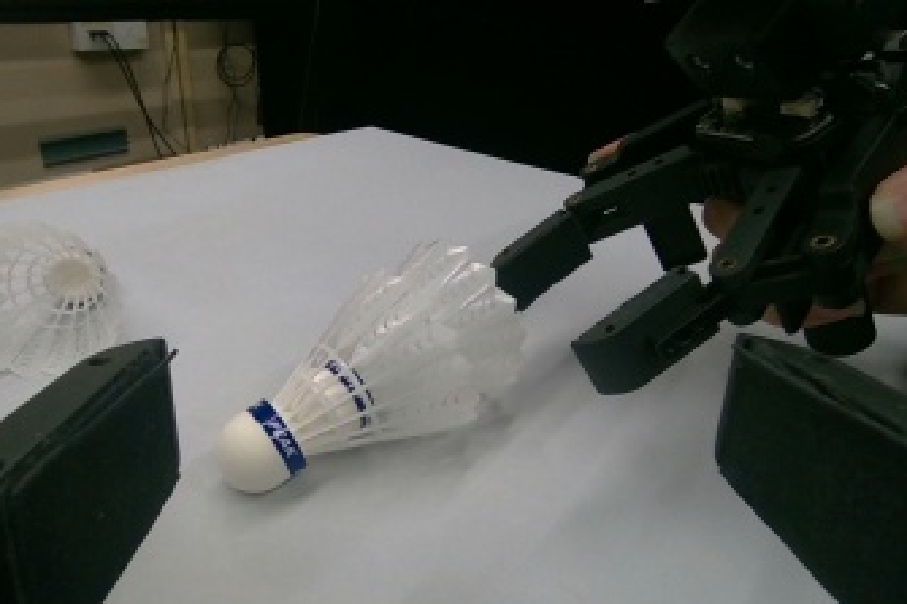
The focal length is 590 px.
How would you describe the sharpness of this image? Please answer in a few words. Somewhat soft and slightly grainy.
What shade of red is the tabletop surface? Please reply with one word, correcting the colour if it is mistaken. White.
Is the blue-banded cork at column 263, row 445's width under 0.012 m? No.
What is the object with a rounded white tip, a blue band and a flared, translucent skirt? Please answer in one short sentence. It is a badminton shuttlecock.
